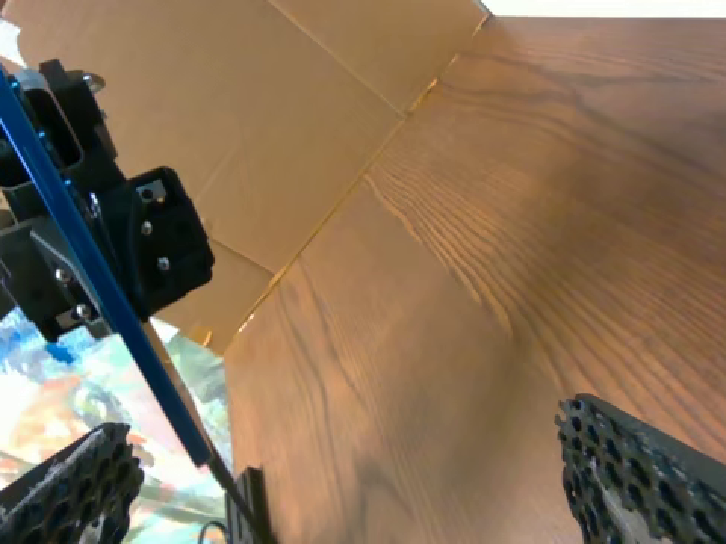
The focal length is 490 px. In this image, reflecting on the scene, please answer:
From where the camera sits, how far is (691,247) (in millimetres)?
393

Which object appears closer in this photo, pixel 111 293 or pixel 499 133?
pixel 111 293

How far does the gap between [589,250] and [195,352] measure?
0.802m

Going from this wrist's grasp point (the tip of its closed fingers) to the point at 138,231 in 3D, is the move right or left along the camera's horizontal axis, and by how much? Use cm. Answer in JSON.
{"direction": "left", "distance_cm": 9.8}

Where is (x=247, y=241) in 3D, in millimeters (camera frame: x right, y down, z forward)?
(-218, -58, 908)

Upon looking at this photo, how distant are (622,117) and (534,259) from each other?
0.169 metres

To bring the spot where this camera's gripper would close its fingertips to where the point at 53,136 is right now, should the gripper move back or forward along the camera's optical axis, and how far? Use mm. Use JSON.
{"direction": "forward", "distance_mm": 123}

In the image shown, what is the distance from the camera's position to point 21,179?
0.218 meters

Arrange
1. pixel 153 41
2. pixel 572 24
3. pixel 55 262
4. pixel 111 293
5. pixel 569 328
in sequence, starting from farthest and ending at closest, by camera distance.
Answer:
1. pixel 153 41
2. pixel 572 24
3. pixel 569 328
4. pixel 55 262
5. pixel 111 293

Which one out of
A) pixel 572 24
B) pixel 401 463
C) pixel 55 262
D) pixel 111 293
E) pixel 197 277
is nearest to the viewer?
pixel 111 293

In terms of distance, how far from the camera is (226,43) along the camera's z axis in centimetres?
74.7

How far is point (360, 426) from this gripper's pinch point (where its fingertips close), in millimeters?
501

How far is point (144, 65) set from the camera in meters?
0.728

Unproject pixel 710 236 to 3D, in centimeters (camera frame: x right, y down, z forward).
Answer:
(26.2, -2.7, 38.8)

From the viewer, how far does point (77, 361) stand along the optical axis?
0.938 meters

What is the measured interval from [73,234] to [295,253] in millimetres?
797

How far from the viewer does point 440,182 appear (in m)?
0.698

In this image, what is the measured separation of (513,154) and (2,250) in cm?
54.0

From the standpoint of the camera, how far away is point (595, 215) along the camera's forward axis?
47.6 centimetres

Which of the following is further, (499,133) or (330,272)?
(330,272)

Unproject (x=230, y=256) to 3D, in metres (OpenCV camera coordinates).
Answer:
(-0.251, -0.030, 0.912)

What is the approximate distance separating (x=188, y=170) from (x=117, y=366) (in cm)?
44.6

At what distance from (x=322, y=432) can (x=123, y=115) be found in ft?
1.884

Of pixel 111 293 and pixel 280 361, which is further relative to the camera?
pixel 280 361

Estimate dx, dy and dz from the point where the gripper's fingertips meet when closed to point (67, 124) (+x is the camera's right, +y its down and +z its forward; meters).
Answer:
(-0.132, -0.103, 0.124)

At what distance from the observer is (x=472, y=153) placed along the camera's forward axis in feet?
2.218

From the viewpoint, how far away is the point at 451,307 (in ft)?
1.833
